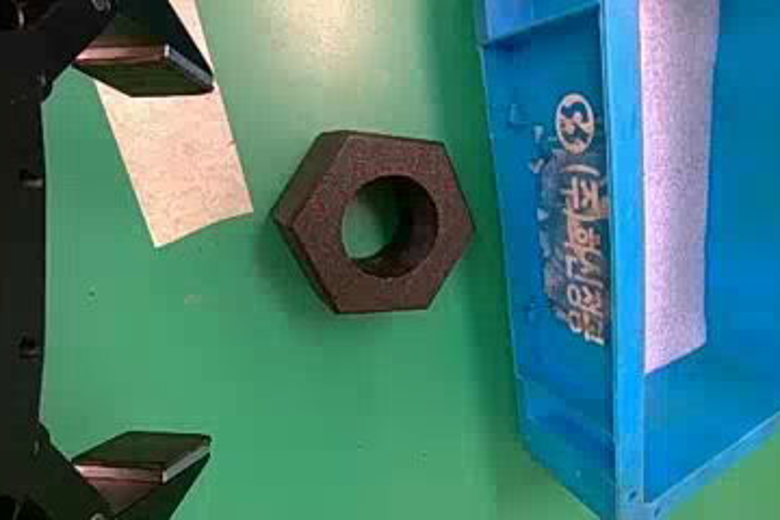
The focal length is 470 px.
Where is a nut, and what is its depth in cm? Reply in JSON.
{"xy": [393, 280], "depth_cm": 23.4}
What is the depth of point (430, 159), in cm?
22.8
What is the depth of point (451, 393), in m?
0.33
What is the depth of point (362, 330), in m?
0.29
